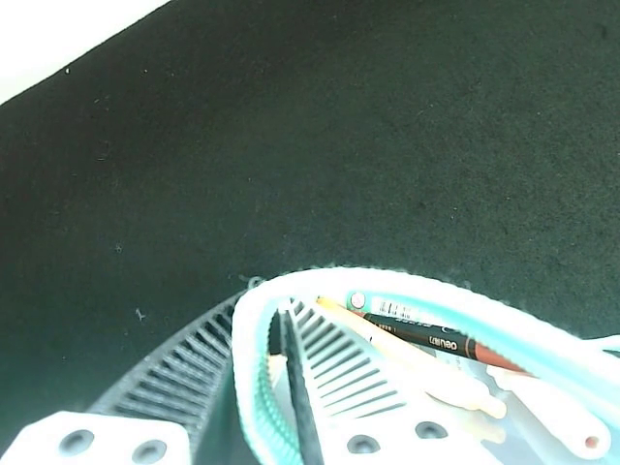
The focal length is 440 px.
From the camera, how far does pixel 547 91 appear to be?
0.251 m

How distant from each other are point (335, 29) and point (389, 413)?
0.814 ft

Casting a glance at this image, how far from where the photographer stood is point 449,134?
25.7cm

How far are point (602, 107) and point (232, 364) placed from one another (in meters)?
0.252

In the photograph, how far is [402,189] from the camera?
258mm

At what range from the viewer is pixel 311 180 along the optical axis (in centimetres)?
26.6

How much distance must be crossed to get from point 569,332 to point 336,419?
0.677 ft

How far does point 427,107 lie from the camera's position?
260mm

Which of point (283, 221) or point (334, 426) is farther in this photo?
point (283, 221)

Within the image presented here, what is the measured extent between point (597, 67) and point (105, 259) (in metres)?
0.316

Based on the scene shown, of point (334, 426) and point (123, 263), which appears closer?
point (334, 426)

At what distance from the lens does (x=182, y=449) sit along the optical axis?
0.074 metres

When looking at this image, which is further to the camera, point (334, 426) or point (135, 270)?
point (135, 270)

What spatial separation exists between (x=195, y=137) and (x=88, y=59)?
3.73 inches

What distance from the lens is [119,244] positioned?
0.280m

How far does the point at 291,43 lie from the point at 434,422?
25.1cm

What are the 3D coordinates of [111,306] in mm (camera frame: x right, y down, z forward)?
(-125, 49, 277)

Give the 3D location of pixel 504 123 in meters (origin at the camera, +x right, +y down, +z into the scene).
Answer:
(0.112, -0.061, 0.253)

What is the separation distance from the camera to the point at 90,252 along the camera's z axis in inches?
11.13

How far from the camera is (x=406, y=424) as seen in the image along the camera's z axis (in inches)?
3.09

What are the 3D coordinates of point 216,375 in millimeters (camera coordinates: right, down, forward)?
(-21, 33, 99)
